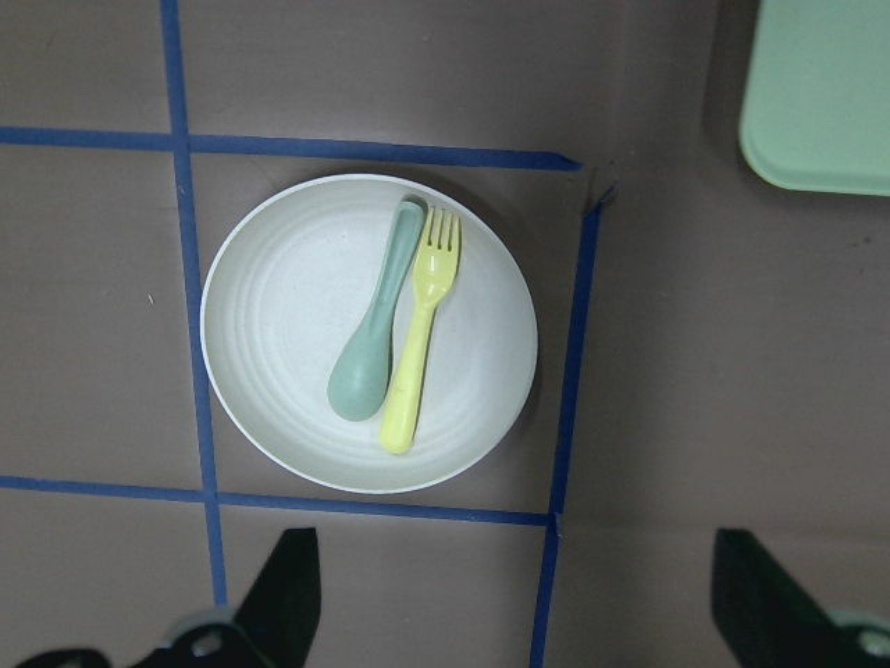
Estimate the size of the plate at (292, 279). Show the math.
True span ≈ 20.7 cm
Edge pixels: (200, 333), (536, 333)
Apparent span = 536 − 200 = 336 px
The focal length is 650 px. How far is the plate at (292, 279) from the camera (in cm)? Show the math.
Distance = focal length × true span / apparent span = 650 × 20.7 / 336 = 40.0 cm
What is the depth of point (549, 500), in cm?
45.7
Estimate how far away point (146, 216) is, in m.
0.397
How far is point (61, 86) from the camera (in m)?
0.371
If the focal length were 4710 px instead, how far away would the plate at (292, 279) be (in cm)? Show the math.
Distance = focal length × true span / apparent span = 4710 × 20.7 / 336 = 290.2 cm
